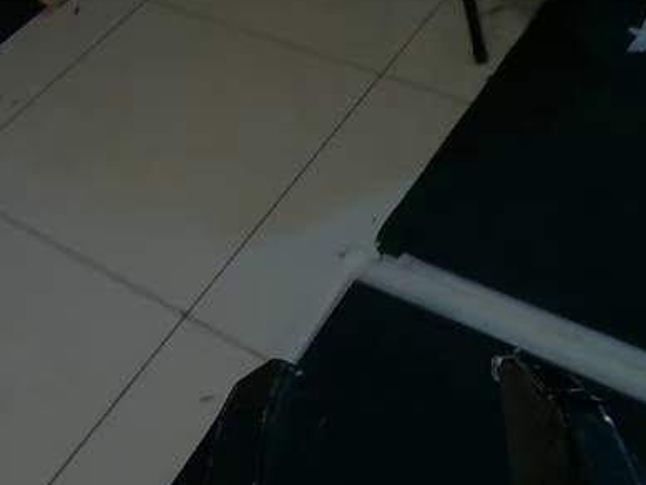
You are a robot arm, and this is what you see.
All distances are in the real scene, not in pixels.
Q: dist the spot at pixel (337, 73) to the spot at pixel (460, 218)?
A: 378 millimeters
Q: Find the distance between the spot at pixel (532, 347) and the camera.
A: 826 millimeters
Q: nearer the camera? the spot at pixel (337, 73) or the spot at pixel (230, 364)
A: the spot at pixel (230, 364)
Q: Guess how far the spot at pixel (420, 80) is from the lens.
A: 1143 millimeters
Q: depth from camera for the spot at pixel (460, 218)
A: 954 millimeters
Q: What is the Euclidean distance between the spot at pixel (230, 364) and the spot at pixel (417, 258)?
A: 289 millimeters
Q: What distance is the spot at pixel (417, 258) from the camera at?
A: 927 millimeters
